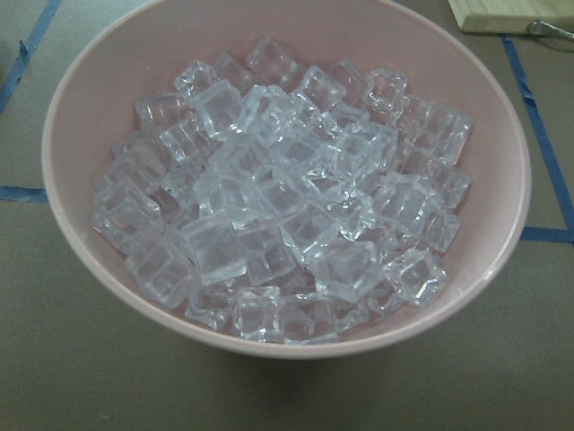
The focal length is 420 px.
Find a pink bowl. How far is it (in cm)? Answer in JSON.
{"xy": [134, 60], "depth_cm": 21.6}
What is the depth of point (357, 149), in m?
0.219
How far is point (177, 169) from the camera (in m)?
0.215
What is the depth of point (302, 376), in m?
0.219
